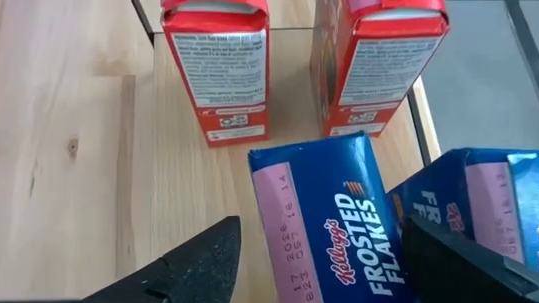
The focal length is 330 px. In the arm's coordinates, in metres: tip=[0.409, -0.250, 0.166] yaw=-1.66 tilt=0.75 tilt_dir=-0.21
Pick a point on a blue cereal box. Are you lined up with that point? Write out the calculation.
Blue cereal box: pixel (336, 265)
Going straight down, the gripper lands at: (331, 233)
Gap right in the image ≈ -0.002 m
Gap up in the image ≈ -0.012 m
Image right, in the arm's axes = (cos(yaw), sin(yaw)) = (cos(-1.66), sin(-1.66)) = (-0.089, -0.996)
Image up, in the arm's axes = (-sin(yaw), cos(yaw)) = (0.996, -0.089)
Move = gap right × image right + gap up × image up = -0.002 × (-0.089, -0.996) + (-0.012) × (0.996, -0.089) = (-0.012, 0.003) m
Goal = tip + move = (0.409, -0.250) + (-0.012, 0.003) = (0.397, -0.247) m
Distance to move = √((-0.012)² + 0.003²) = 0.012 m
Lined up (within 0.02 m)? 0.012 < 0.02, so yes
